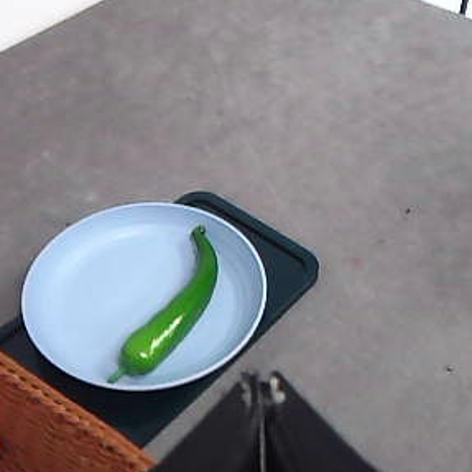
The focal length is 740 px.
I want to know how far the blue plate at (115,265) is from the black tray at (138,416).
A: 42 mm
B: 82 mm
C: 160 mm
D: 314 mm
C

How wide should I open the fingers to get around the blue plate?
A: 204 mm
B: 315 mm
A

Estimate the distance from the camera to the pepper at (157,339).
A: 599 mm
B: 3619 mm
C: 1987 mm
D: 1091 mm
A

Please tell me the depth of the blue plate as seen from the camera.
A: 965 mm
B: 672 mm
B

